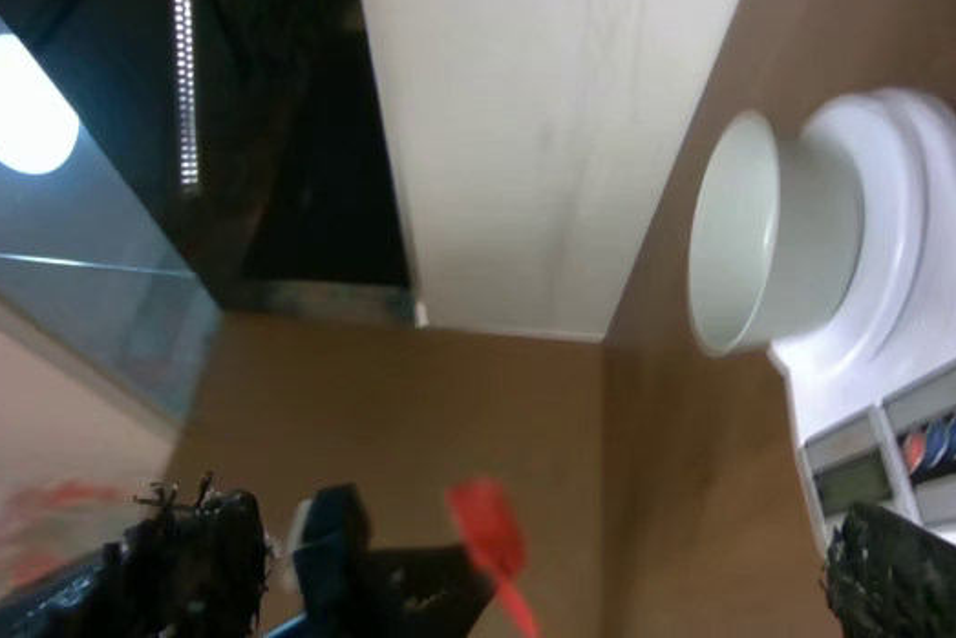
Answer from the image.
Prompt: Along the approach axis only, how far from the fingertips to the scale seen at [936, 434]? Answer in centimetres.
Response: Approx. 12.3 centimeters

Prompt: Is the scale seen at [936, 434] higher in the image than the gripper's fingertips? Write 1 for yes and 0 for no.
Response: 1

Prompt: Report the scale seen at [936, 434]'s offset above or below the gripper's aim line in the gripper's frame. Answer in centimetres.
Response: Down: 7.3 centimeters

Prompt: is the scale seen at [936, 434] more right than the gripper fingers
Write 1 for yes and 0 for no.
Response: 1

